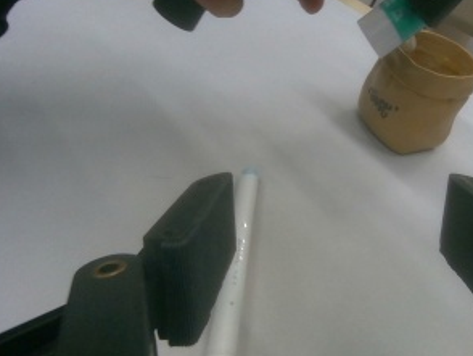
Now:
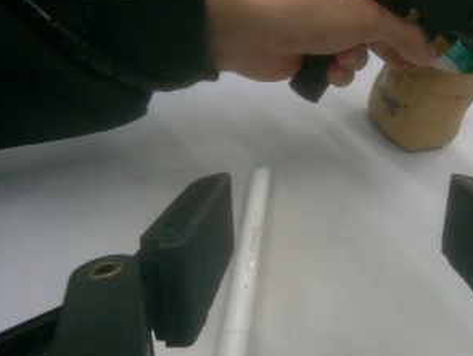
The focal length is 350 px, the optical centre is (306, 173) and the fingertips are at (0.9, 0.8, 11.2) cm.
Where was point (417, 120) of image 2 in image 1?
[408, 122]
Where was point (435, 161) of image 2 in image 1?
[427, 164]
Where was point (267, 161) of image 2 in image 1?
[255, 166]
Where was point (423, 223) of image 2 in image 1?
[418, 225]
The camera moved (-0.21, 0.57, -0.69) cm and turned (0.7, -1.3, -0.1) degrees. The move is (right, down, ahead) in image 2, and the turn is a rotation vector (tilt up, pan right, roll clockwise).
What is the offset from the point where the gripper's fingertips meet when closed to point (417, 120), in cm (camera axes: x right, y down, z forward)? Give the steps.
Match in image 1: (408, 122)
Lens distortion: small
Corrected for the turn = (408, 122) rotated by (-0.7, 1.3, 0.1) degrees = (417, 126)
Shift in y = 126 - 120 = 6 px, too small to triangulate
Depth by eye ≈ 27.6 cm
Right of the camera = (x - centre x) * depth / focal length = (417 - 306) * 27.6 / 350 = 8.8 cm
Down from the camera = (y - centre y) * depth / focal length = (120 - 173) * 27.6 / 350 = -4.2 cm
From the fingertips = (right, down, depth) - fingertips = (8.8, -4.2, 27.6) - (0.9, 0.8, 11.2) = (7.9, -5.0, 16.4) cm
Between the fingers? no
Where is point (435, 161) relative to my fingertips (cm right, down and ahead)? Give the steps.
Match in image 1: (427, 164)
Lens distortion: small
Corrected for the turn = (427, 164) rotated by (-0.7, 1.3, 0.1) degrees = (436, 168)
Shift in y = 168 - 161 = 7 px, too small to triangulate
Depth by eye ≈ 29.7 cm
Right of the camera = (x - centre x) * depth / focal length = (435 - 306) * 29.7 / 350 = 10.9 cm
Down from the camera = (y - centre y) * depth / focal length = (161 - 173) * 29.7 / 350 = -1.0 cm
From the fingertips = (right, down, depth) - fingertips = (10.9, -1.0, 29.7) - (0.9, 0.8, 11.2) = (10.0, -1.8, 18.5) cm
Between the fingers? no
